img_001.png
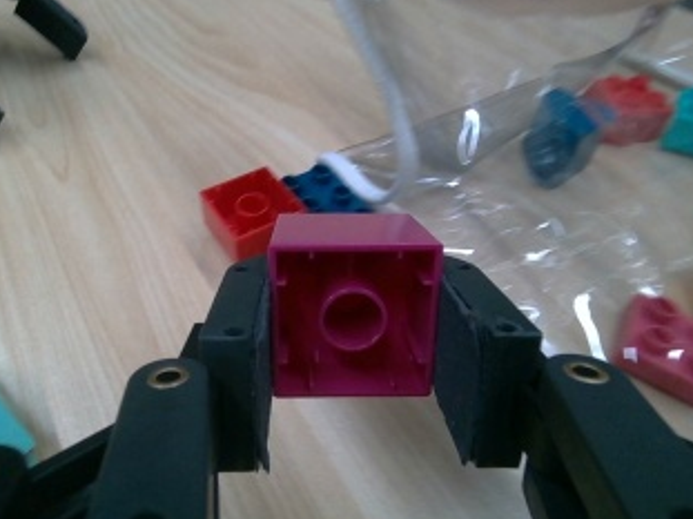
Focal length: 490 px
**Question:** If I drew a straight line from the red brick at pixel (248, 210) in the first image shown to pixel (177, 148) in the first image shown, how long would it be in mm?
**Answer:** 77 mm

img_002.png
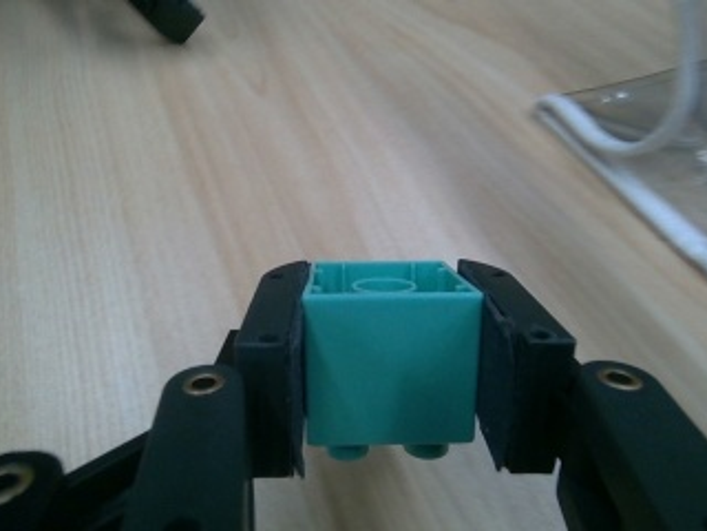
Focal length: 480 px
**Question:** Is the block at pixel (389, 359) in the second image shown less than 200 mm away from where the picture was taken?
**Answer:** yes

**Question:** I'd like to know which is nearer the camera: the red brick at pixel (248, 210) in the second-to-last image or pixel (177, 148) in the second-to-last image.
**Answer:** the red brick at pixel (248, 210) in the second-to-last image

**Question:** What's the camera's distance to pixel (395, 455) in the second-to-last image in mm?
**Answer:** 154 mm

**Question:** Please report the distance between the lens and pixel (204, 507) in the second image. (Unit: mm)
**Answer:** 46 mm

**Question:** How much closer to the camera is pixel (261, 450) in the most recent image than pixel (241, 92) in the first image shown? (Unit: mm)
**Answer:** 210 mm

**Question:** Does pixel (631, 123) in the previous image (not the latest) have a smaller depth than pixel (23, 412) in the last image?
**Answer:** no

